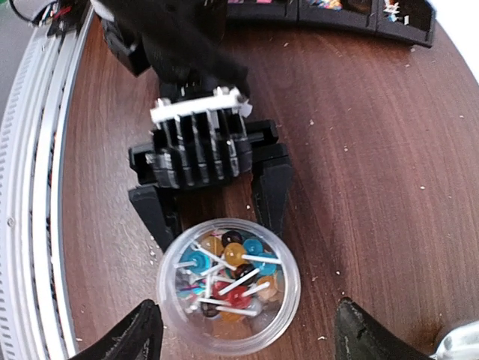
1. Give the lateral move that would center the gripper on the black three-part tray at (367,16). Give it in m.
right 0.172 m
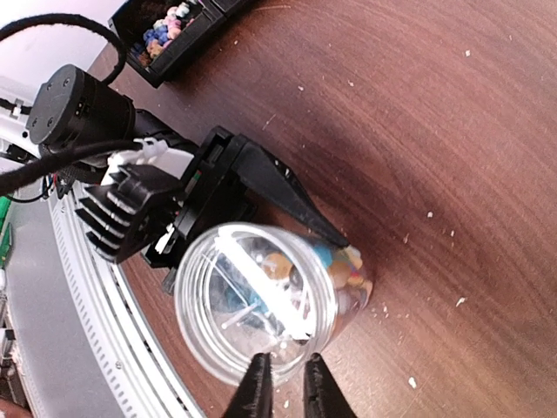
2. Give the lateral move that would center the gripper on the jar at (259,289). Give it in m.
left 0.012 m
